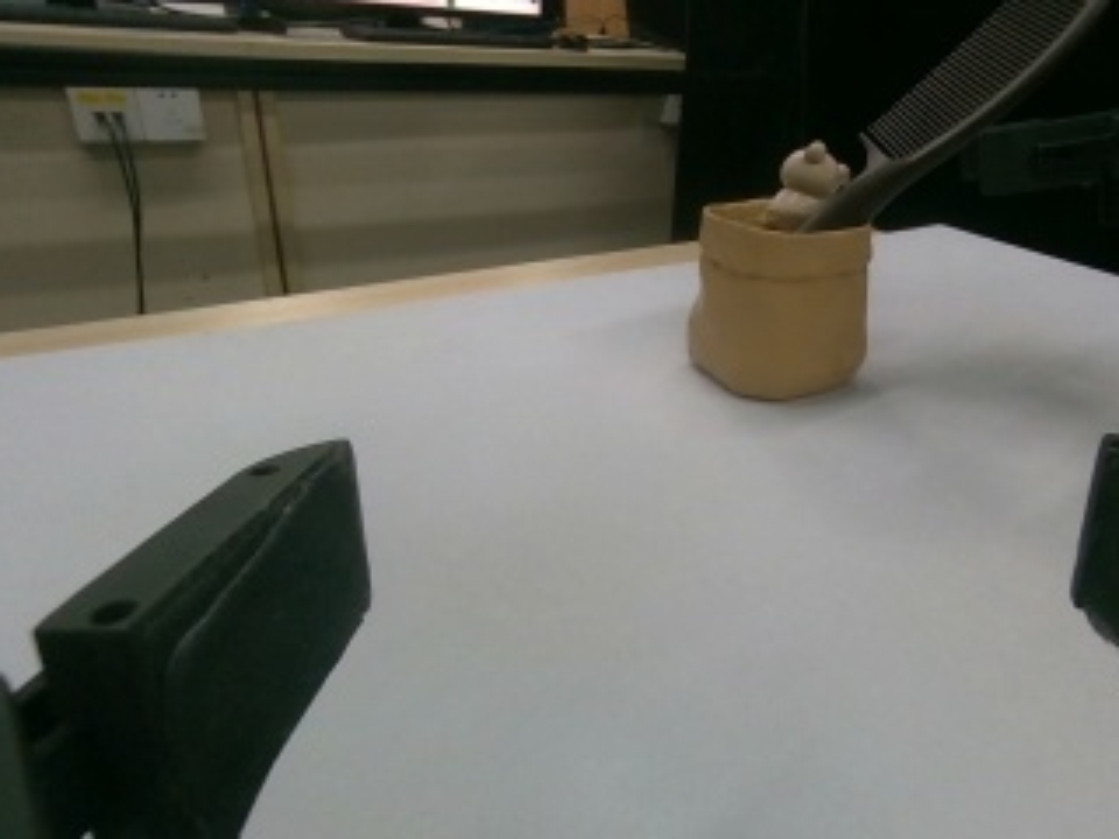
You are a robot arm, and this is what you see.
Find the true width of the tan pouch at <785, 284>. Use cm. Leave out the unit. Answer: 7.4
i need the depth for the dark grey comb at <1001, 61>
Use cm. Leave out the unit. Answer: 29.9
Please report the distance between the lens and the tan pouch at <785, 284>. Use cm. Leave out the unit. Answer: 31.8
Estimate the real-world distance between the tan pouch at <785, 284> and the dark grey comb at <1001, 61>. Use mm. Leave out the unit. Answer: 121
